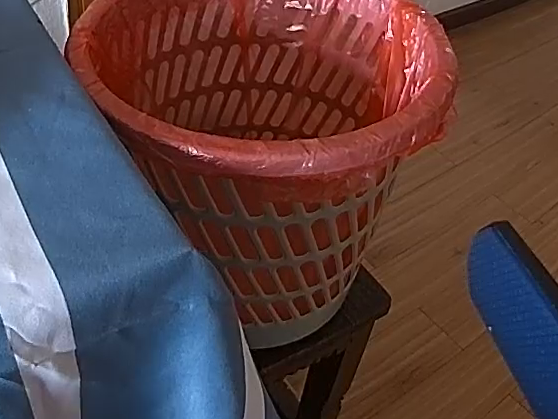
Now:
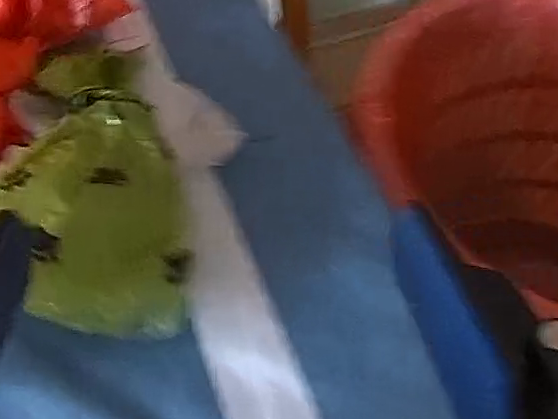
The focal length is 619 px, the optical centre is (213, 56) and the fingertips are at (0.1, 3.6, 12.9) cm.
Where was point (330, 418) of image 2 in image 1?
[19, 184]
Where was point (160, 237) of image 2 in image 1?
out of view
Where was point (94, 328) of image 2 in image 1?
out of view
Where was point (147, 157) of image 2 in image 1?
out of view
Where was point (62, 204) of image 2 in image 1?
out of view
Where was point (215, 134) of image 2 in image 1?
out of view
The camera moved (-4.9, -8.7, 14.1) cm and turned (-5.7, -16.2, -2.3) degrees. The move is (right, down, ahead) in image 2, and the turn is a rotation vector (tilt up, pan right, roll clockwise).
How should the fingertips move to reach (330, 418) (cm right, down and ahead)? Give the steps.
Match in image 1: (19, 184)
Lens distortion: too large to triangulate
Depth by eye ≈ 17.2 cm
Right of the camera ≈ 3.8 cm
Down from the camera ≈ 11.7 cm
From the fingertips = (right, down, depth) − fingertips = (3.8, 11.7, 17.2) − (0.1, 3.6, 12.9) = (3.7, 8.1, 4.3) cm
Between the fingers? no
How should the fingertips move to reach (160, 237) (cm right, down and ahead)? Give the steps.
Match in image 1: out of view, so can't triangulate
Depth by eye ≈ 21.5 cm
Right of the camera ≈ -1.9 cm
Down from the camera ≈ 6.5 cm
From the fingertips = (right, down, depth) − fingertips = (-1.9, 6.5, 21.5) − (0.1, 3.6, 12.9) = (-2.0, 2.9, 8.6) cm
Between the fingers? no
